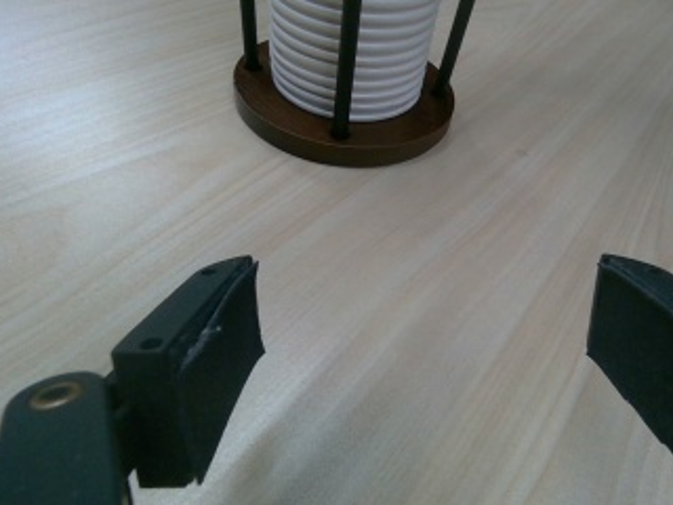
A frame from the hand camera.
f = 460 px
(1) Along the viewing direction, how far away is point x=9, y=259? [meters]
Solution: Depth: 0.15 meters.
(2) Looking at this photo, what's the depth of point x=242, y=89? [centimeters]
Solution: Approximately 21 centimeters.
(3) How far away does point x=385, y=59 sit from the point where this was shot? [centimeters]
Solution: That's 18 centimeters.
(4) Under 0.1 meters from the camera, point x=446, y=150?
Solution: No
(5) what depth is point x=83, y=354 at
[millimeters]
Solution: About 134 millimeters.
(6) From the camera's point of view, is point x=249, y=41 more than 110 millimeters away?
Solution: Yes
